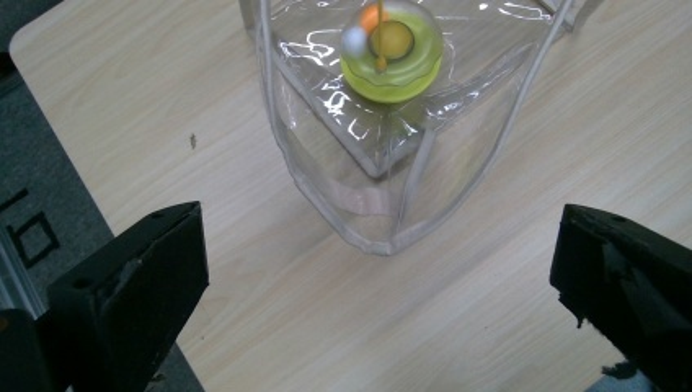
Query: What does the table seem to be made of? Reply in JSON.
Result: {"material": "light wood or wood-effect laminate"}
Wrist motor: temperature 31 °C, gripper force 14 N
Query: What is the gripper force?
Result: The gripper force is 14 N.
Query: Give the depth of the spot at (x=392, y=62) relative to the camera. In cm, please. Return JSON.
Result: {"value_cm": 29.3}
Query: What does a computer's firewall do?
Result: A firewall monitors network traffic and blocks connections that its rules don't allow.
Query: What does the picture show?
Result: A clear plastic bag with light edging and a round green toy-like object with colored balls sit on a pale wood-look table, with two black gripper jaws at the sides.
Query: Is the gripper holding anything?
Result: No, the gripper's jaws are open and nothing is between their tips.
